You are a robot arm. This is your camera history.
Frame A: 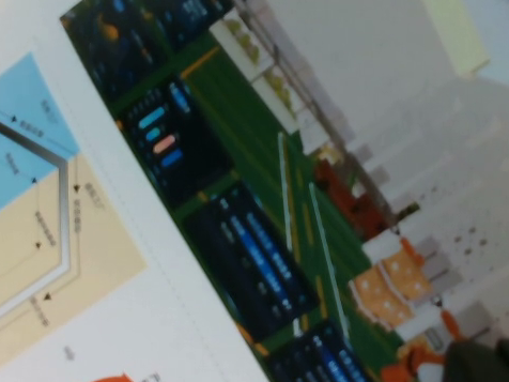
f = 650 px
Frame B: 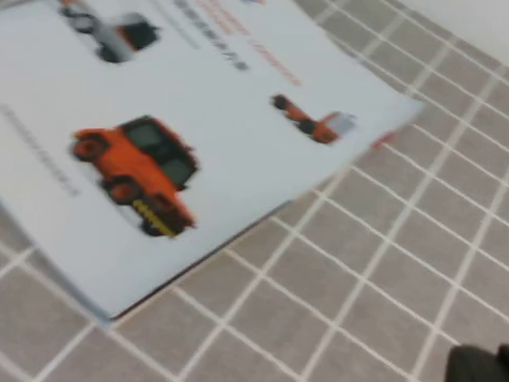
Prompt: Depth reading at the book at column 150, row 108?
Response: 0.406 meters

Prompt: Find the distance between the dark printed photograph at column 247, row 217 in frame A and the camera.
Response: 0.148 meters

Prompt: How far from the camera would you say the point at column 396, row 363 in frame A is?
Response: 0.135 meters

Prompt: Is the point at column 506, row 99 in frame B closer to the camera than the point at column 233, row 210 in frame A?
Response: No

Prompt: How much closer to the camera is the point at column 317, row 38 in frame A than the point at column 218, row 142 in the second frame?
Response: 0.256 meters

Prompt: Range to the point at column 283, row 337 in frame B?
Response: 0.333 meters

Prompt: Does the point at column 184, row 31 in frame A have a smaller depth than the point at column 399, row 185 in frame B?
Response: Yes

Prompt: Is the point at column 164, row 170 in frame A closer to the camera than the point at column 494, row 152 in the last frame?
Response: Yes

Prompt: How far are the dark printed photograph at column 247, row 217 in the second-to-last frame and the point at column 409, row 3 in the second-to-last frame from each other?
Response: 0.060 meters

